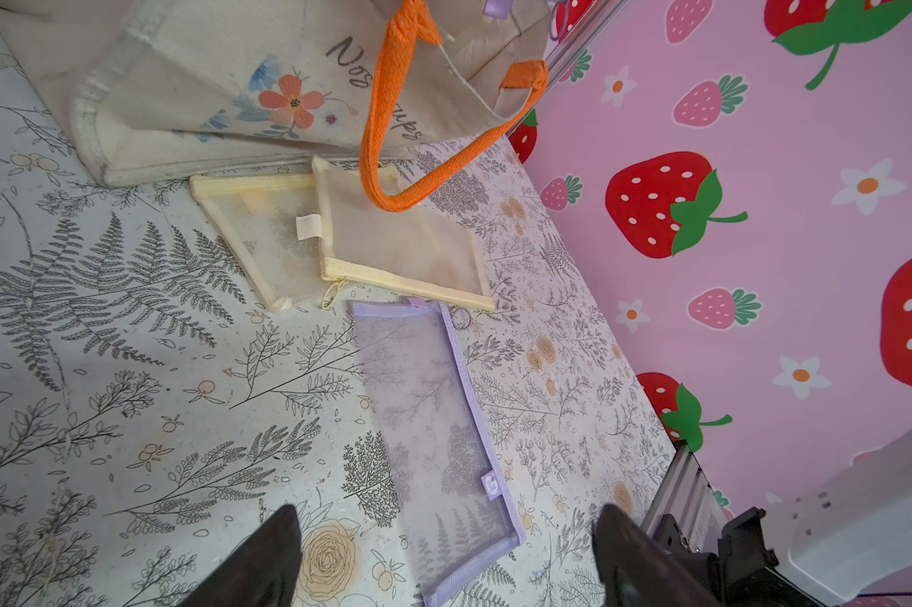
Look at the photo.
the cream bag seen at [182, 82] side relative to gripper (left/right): left
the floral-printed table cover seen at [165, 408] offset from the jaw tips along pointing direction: 99 mm
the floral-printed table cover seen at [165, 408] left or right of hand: left
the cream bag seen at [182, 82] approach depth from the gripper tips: 185 mm
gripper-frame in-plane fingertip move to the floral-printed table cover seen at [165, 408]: left: 168 mm, down: 50 mm
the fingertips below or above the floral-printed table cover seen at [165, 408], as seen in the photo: below
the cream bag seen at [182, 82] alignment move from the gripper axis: left: 161 mm, up: 110 mm
